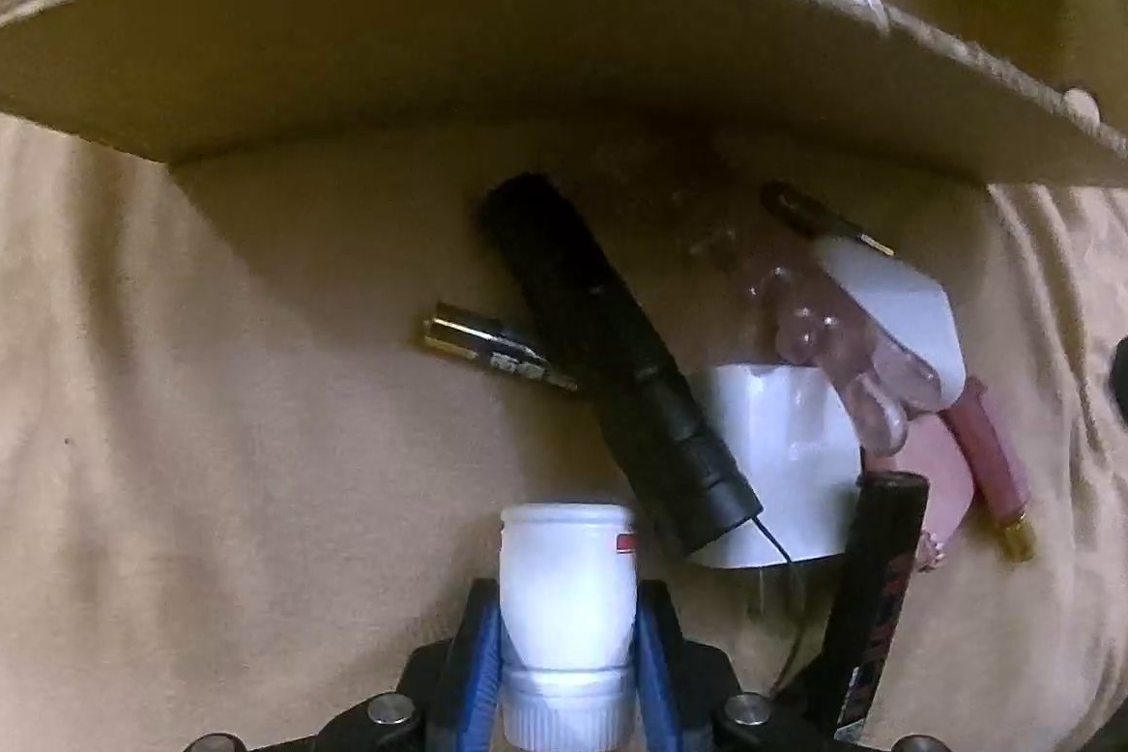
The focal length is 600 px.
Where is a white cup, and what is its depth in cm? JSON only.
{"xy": [778, 459], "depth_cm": 11.5}
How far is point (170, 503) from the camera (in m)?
0.107
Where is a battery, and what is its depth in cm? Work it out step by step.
Pixel: (493, 348)
Edge pixels: (422, 321), (549, 361)
Apparent size = sqrt((549 - 422)^2 + (361 - 321)^2) = 133 px
Real size ≈ 2.8 cm
Depth = focal length * real size / apparent size = 600 * 2.8 / 133 = 12.6 cm
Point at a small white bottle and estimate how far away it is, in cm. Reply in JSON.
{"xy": [567, 604], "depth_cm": 10.2}
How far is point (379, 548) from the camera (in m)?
0.116
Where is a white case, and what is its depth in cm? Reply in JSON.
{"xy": [904, 309], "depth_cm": 12.6}
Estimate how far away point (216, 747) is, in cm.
6.6
